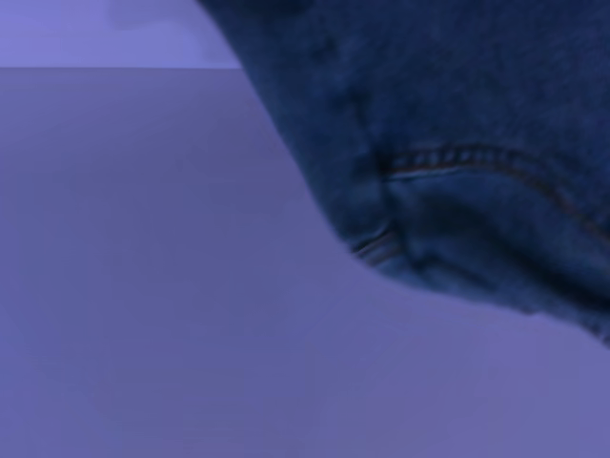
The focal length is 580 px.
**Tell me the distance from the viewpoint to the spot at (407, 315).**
The range from the camera to the spot at (407, 315) is 361 millimetres.

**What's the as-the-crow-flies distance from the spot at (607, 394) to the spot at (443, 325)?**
Going straight from the spot at (607, 394) to the spot at (443, 325) covers 125 millimetres.

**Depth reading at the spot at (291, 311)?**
The spot at (291, 311) lies at roughly 328 millimetres from the camera.

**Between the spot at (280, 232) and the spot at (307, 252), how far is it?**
The vector from the spot at (307, 252) to the spot at (280, 232) has a length of 21 millimetres.

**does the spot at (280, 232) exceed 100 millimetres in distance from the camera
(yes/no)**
Yes

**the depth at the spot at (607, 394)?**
The spot at (607, 394) has a depth from the camera of 388 millimetres.

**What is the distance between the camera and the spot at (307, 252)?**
From the lens, the spot at (307, 252) is about 352 millimetres away.

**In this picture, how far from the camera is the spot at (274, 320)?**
From the lens, the spot at (274, 320) is about 320 millimetres away.

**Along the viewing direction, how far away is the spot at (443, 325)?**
The z-distance from the camera to the spot at (443, 325) is 369 millimetres.

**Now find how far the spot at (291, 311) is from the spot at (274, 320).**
Between the spot at (274, 320) and the spot at (291, 311), the distance is 13 millimetres.

